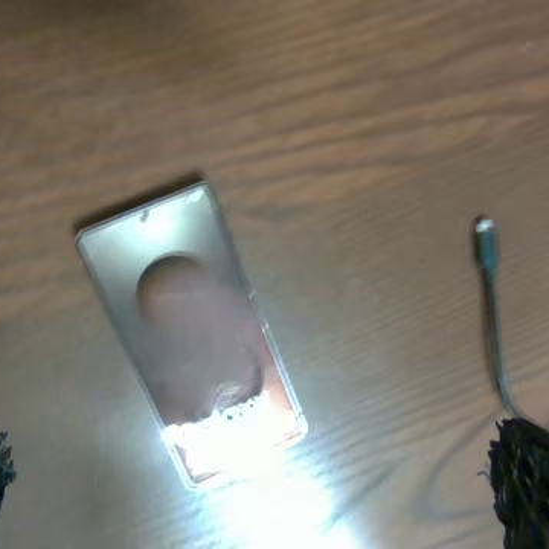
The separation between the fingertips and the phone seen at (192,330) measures 19 cm.
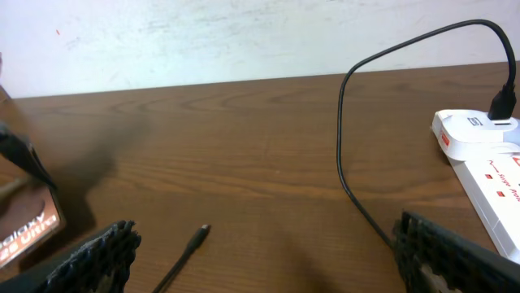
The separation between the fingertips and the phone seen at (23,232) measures 33 cm.
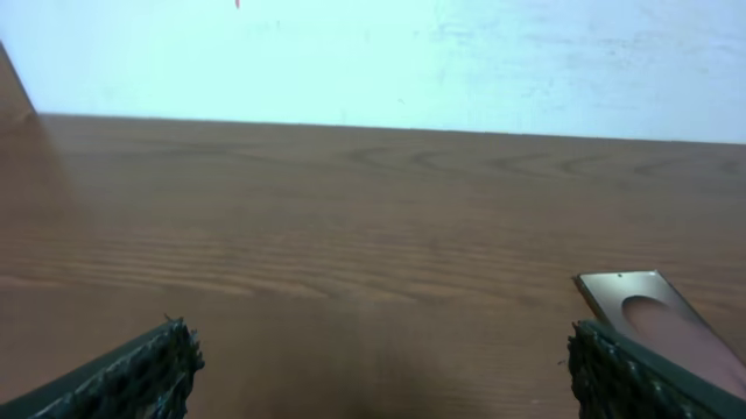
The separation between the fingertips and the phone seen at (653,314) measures 30 cm.
